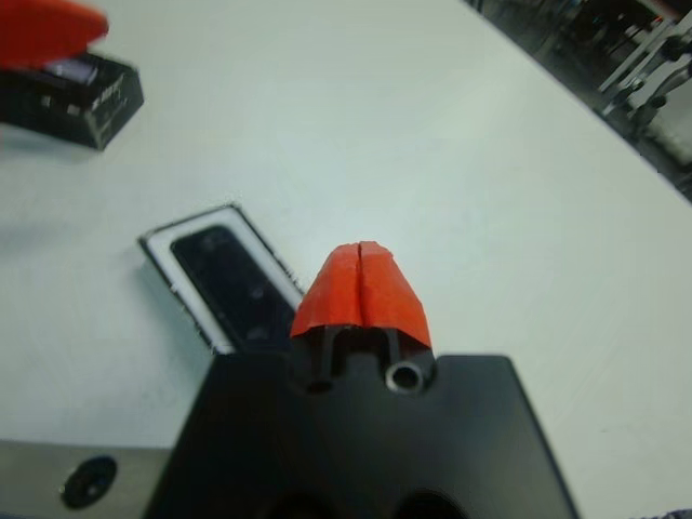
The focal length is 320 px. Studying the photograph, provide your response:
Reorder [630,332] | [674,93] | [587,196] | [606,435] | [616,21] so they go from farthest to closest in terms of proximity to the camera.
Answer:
[616,21], [674,93], [587,196], [630,332], [606,435]

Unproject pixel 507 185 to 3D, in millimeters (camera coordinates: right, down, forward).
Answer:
(140, -87, 298)

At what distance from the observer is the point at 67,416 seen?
0.400 feet

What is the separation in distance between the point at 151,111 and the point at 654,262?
45.3 cm

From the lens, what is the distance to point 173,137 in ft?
0.67

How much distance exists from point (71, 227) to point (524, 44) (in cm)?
366.0

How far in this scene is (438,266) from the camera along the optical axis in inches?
8.75

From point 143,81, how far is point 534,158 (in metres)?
0.36

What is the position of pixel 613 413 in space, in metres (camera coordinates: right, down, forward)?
(0.168, 0.088, 0.208)

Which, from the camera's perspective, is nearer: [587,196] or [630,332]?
[630,332]

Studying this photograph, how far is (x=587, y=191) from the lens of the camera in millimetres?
341

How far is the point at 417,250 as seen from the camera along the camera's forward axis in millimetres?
224

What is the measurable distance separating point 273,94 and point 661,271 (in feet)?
1.29

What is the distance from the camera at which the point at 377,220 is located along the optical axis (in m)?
0.23

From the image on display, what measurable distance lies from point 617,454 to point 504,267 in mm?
136

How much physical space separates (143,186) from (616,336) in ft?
1.11

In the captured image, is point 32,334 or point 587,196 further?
point 587,196

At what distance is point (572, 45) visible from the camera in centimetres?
322.5

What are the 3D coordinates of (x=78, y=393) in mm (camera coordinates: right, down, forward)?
(-111, 45, 127)

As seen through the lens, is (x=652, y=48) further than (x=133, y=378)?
Yes

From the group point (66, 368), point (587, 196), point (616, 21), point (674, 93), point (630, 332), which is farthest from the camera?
point (616, 21)

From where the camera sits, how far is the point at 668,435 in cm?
21.4

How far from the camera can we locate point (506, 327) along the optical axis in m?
0.21
